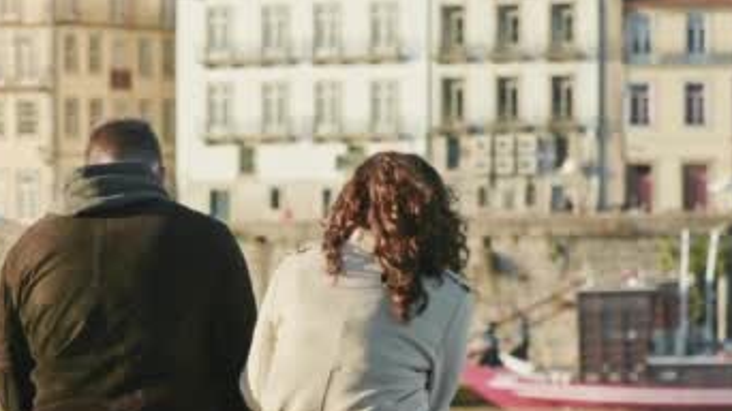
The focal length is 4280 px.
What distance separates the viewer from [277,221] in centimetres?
7217

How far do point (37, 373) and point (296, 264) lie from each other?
124cm

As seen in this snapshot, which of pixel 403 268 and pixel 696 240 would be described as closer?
pixel 403 268

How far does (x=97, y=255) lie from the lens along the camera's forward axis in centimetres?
1181

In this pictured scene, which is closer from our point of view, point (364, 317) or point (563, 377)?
point (364, 317)

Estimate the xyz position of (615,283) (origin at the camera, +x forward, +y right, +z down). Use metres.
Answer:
(69.22, 4.02, 1.26)

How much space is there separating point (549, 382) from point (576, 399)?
0.62 metres

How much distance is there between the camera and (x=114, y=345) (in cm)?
1179

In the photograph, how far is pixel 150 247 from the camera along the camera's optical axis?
11.8 metres

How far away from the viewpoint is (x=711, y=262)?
68.8 m

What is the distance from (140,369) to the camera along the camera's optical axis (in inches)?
464

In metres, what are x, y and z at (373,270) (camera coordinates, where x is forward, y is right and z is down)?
(10.94, 0.02, 0.17)

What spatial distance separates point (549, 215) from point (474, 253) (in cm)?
233

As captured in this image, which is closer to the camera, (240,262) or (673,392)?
(240,262)

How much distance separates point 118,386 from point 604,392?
183 feet

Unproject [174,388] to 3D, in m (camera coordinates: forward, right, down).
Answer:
(11.79, -0.53, 0.50)

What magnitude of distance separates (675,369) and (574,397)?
5.37 feet

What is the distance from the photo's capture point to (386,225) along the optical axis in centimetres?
1083

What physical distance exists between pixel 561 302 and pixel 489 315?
122 cm

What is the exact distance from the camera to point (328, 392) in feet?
36.0

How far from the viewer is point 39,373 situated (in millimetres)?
11904
